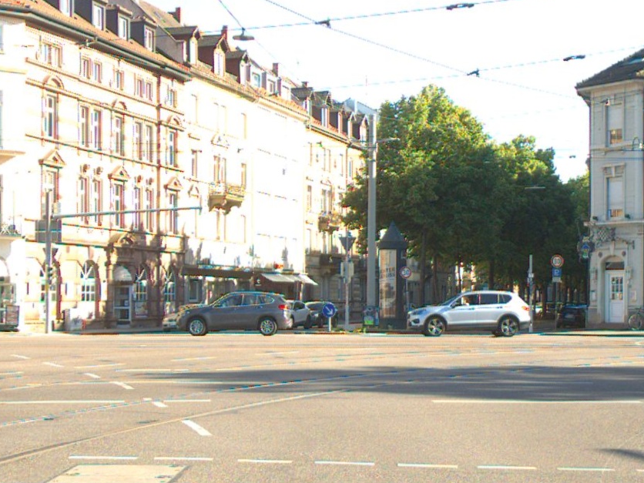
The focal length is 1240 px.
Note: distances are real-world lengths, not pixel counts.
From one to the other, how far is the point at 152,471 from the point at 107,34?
6228cm

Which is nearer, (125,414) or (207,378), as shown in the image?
(125,414)

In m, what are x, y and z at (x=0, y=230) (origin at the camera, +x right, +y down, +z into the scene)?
(-14.89, -0.44, 58.51)

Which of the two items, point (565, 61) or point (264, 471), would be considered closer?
point (264, 471)

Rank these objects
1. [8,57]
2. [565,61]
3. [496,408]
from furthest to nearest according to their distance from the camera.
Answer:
1. [8,57]
2. [565,61]
3. [496,408]

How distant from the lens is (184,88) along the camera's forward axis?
77257 millimetres

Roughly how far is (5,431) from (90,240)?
2112 inches

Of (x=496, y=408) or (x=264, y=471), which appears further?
(x=496, y=408)

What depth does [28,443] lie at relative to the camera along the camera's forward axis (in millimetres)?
11816

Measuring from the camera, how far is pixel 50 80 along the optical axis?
62.0m

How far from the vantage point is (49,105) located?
2467 inches

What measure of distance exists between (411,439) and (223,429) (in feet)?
6.60

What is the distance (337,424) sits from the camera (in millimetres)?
13593

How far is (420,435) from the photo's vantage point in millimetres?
12803

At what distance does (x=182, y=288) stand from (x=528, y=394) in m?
60.0

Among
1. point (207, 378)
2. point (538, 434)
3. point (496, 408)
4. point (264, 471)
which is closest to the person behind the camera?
point (264, 471)

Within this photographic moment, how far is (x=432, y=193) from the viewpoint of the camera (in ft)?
220

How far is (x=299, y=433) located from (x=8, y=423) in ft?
10.8

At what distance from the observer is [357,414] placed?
14.7 metres

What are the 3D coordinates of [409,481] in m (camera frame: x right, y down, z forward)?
(0.70, 1.82, 9.86)

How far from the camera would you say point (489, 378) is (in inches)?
808

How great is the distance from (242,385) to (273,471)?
867 cm

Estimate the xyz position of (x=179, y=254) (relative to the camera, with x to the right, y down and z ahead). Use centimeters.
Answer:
(-864, 78, 7606)
